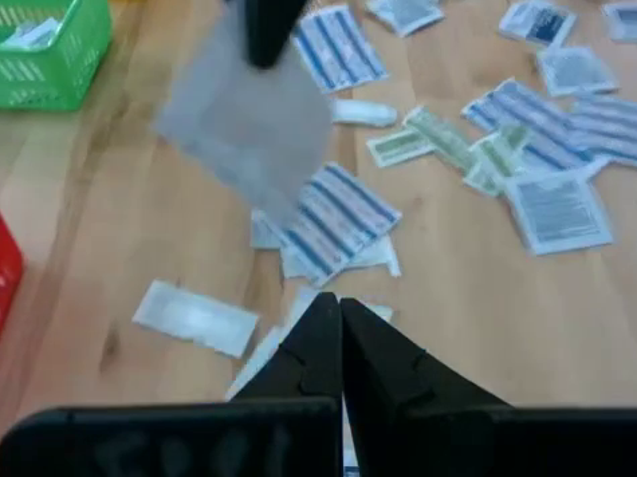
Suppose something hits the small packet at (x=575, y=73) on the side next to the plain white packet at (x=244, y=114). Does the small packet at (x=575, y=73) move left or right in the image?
Right
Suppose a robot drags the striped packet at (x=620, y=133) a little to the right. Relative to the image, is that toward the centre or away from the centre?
Away from the centre
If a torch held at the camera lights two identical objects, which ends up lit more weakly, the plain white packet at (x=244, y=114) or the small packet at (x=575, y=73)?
The small packet
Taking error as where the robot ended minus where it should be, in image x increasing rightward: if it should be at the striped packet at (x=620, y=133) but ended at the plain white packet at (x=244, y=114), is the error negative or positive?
Negative
